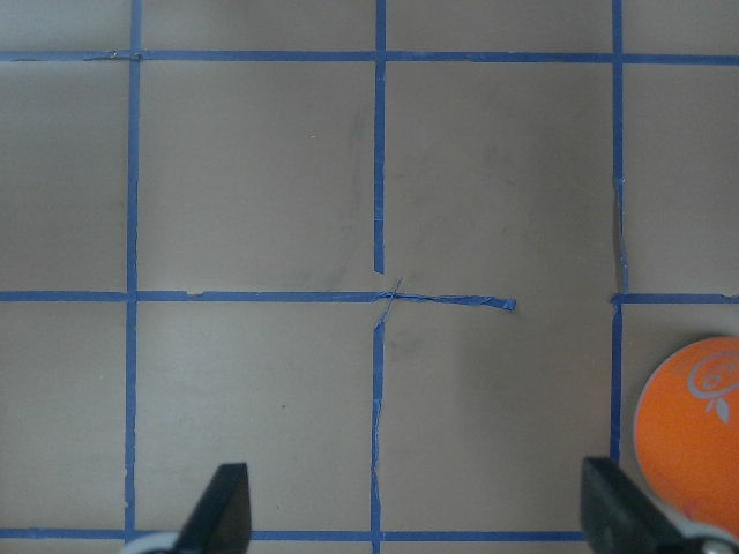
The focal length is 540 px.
<question>In this photo, does the spot at <584, 414> lie less than 20 centimetres from the point the shot was taken from?</question>
<answer>no</answer>
<question>At what distance from the camera does the spot at <221, 140> appear? [cm]</question>
<answer>53.0</answer>
<question>Find the depth of the spot at <613, 226>. [cm]</question>
<answer>53.4</answer>
